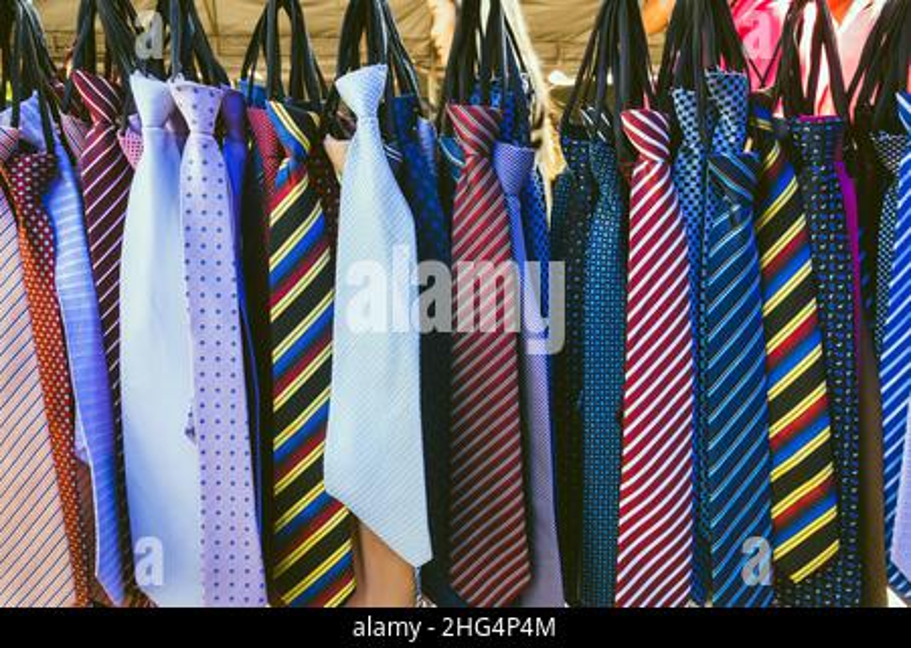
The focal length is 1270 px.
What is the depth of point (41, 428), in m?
1.198
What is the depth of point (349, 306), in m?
1.162
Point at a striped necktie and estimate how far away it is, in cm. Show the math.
Position in the image: (106, 241)
Opposite edges: (98, 75), (126, 578)
Apparent span = sqrt((126 - 98)^2 + (578 - 75)^2) = 504 px
Physical span ≈ 47.7 cm
Depth = focal length * physical span / apparent span = 1270 * 47.7 / 504 = 120.2 cm
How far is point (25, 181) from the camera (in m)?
1.191
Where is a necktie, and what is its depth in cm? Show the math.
Position in the image: (160, 367)
Opposite edges: (148, 79), (164, 606)
Apparent span = sqrt((164 - 148)^2 + (606 - 79)^2) = 527 px
Physical span ≈ 49.3 cm
Depth = focal length * physical span / apparent span = 1270 * 49.3 / 527 = 118.8 cm
